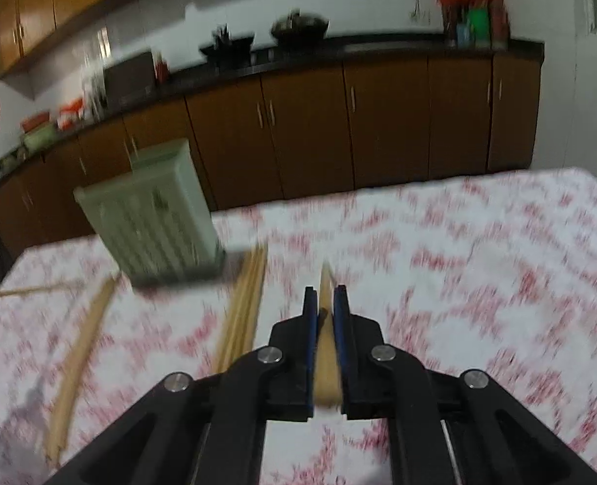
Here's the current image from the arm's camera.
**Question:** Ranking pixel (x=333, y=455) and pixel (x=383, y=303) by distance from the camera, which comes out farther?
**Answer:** pixel (x=383, y=303)

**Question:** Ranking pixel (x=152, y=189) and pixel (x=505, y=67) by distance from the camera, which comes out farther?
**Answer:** pixel (x=505, y=67)

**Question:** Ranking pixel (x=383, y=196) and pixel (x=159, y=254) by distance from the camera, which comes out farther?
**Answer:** pixel (x=383, y=196)

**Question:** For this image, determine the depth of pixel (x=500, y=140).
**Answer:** 1364 millimetres

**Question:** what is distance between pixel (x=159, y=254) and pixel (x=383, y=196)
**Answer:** 309 millimetres

